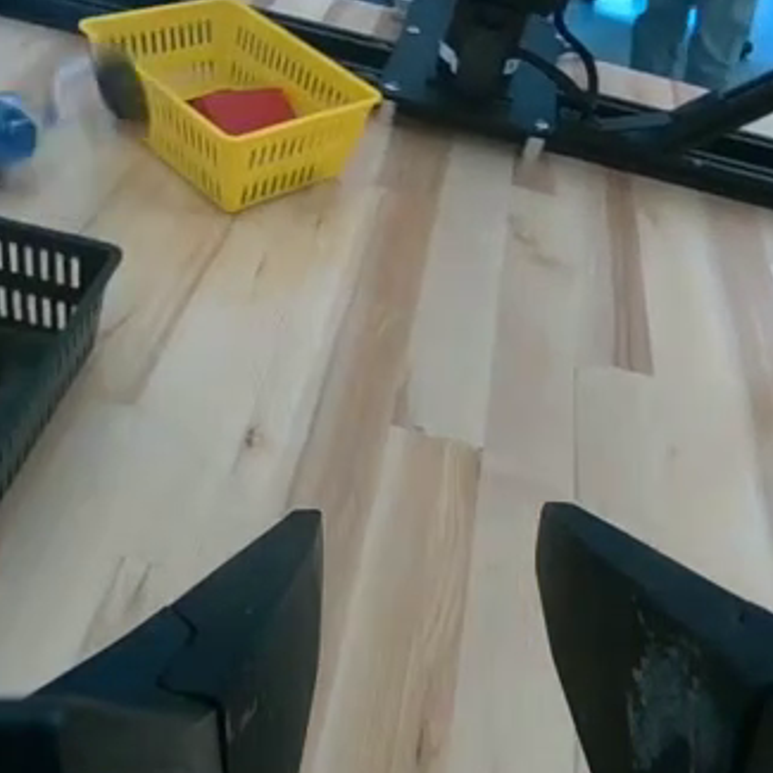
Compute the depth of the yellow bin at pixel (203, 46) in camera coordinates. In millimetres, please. Somewhere near 516 millimetres.
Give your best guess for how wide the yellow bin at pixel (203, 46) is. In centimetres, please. The yellow bin at pixel (203, 46): about 16.8 centimetres.
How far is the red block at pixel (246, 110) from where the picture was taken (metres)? Approximately 0.473 metres.
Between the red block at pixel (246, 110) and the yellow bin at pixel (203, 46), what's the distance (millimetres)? They're about 82 millimetres apart.
